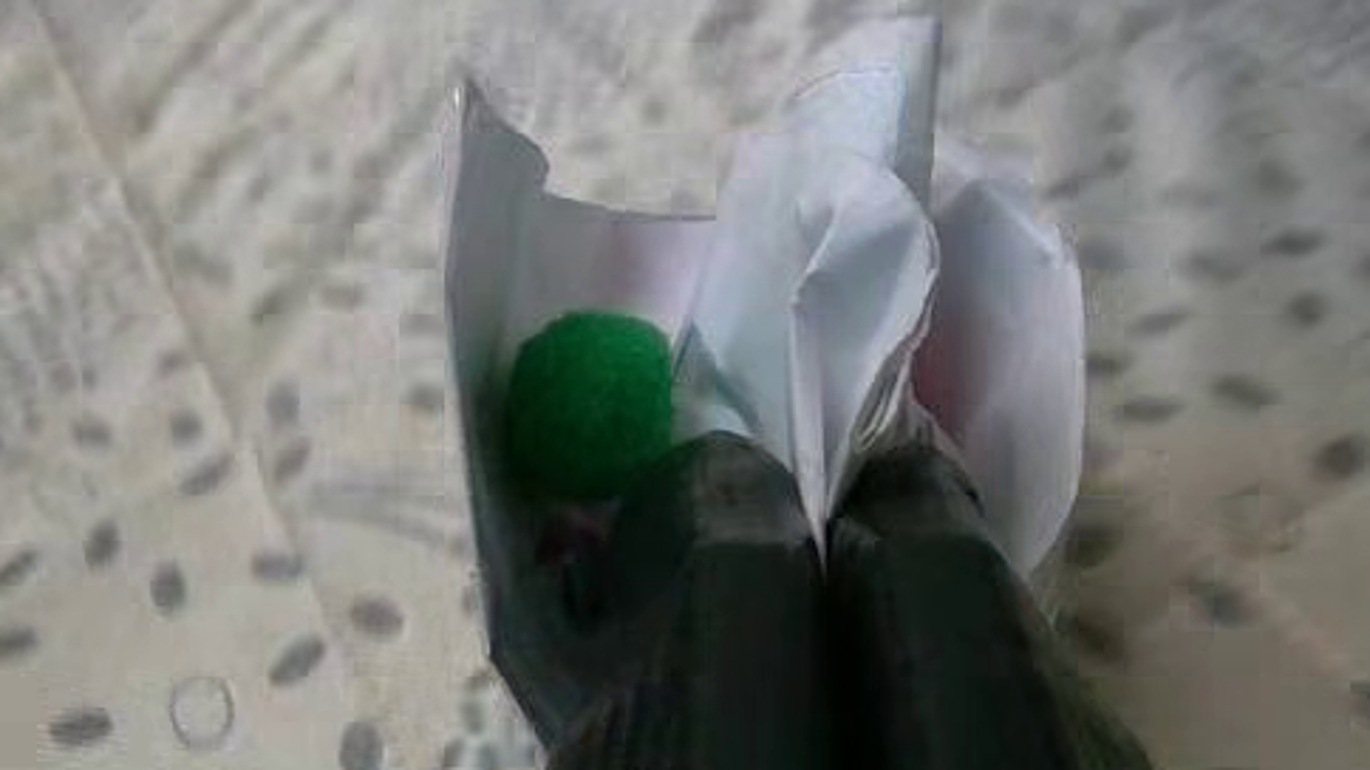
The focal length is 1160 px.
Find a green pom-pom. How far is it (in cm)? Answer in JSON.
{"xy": [590, 400], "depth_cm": 10.2}
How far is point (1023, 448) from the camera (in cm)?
11.3
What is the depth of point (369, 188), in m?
0.239
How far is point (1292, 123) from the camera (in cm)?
21.4
